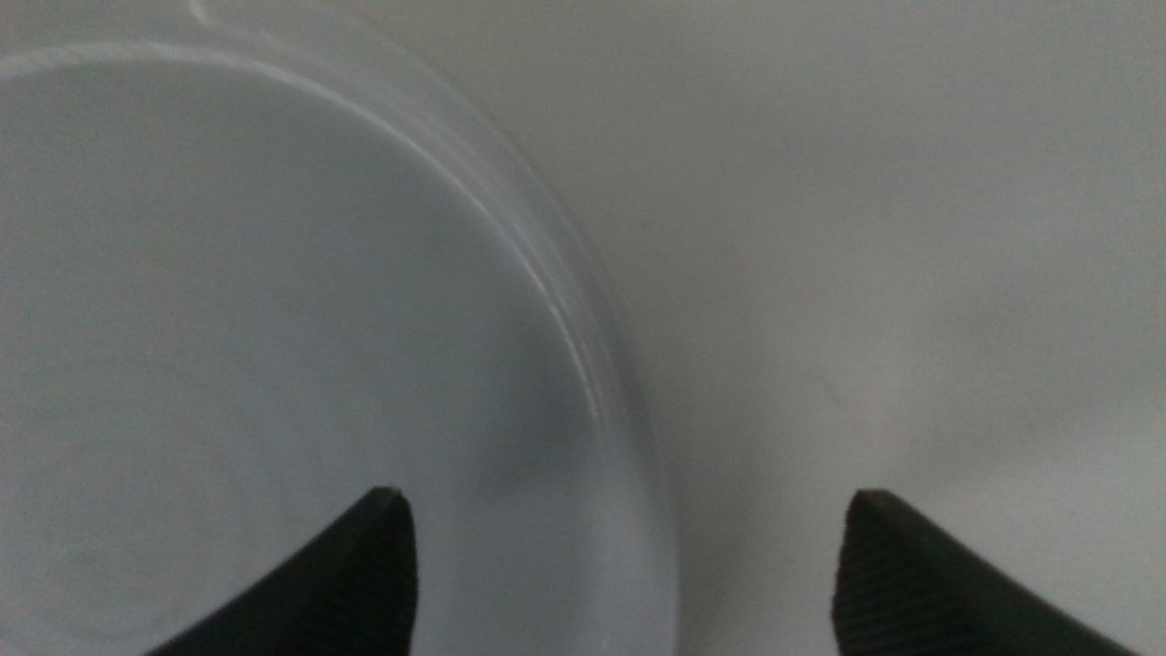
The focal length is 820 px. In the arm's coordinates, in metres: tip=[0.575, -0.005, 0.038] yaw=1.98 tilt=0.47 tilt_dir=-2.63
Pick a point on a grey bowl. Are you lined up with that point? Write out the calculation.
Grey bowl: at (274, 365)
Where the gripper would land: (622, 539)
Offset right in the image ~ -0.058 m
Offset up in the image ~ 0.030 m
Image right, in the arm's axes = (cos(yaw), sin(yaw)) = (cos(1.98), sin(1.98)) = (-0.398, 0.917)
Image up, in the arm's axes = (-sin(yaw), cos(yaw)) = (-0.917, -0.398)
Move = offset right * image right + offset up * image up = -0.058 * (-0.398, 0.917) + 0.030 * (-0.917, -0.398) = (-0.004, -0.065) m
Goal = tip + move = (0.575, -0.005) + (-0.004, -0.065) = (0.571, -0.070) m
Distance to move = sqrt((-0.004)**2 + (-0.065)**2) = 0.065 m
Lined up (within 0.02 m)? 0.065 >= 0.02, so no
